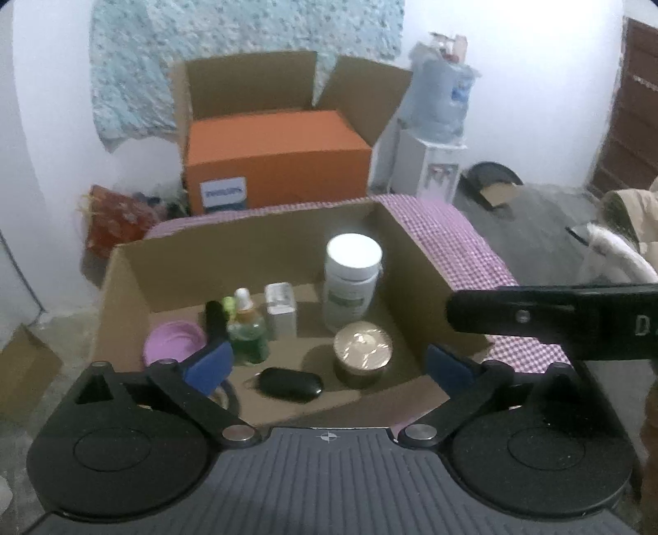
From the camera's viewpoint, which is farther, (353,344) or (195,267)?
(195,267)

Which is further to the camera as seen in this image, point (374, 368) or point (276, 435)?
point (374, 368)

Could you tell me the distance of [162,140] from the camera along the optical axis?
108.5cm

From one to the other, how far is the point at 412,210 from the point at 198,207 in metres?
0.433

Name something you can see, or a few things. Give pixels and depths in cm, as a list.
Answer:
- white charger (281, 310): 30.1 cm
- brown cardboard box (263, 263): 35.2 cm
- lilac dish (175, 343): 30.1 cm
- orange box (275, 161): 60.5 cm
- white-lidded jar (352, 283): 28.0 cm
- pink-and-white checked cloth (460, 243): 47.4 cm

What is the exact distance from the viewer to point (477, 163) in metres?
1.639

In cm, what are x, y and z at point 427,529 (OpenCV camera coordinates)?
(1.5, 4.1, 3.4)

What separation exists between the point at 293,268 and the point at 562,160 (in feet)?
8.241

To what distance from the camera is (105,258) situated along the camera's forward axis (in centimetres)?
76.9

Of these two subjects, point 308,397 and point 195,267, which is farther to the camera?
point 195,267

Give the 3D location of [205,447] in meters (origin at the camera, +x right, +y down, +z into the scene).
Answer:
(-0.026, 0.037, 0.054)

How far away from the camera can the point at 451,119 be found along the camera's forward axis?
1.168 m

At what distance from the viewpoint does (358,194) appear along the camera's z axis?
72.2 centimetres

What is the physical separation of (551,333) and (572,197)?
268.2cm

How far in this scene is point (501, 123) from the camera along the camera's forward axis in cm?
149.0

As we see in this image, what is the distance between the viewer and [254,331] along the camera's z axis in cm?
27.0

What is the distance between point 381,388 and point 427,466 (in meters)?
0.258

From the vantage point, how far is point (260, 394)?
27.9cm
